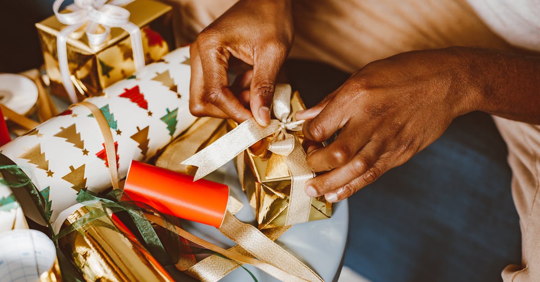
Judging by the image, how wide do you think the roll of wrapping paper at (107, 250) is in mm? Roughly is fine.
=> 58 millimeters.
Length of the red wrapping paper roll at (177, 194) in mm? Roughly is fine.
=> 108 millimeters.
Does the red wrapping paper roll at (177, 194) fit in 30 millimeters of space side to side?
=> No.
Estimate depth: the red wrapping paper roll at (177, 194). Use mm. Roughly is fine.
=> 501 millimeters.
